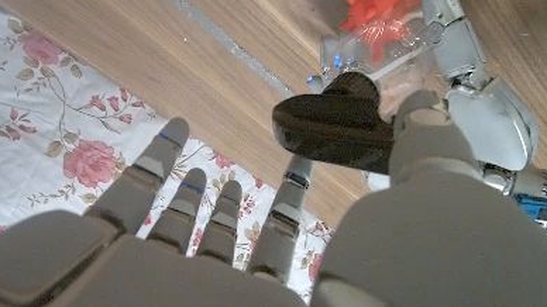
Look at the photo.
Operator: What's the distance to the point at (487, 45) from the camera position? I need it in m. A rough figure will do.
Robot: 0.34 meters
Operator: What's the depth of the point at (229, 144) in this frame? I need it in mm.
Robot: 632 millimeters
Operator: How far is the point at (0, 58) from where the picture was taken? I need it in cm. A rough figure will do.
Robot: 47 centimeters
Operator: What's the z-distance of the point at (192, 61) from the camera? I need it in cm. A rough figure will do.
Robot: 46 centimeters
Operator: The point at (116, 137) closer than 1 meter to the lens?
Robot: yep
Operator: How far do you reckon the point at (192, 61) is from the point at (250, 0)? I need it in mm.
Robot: 140 millimeters
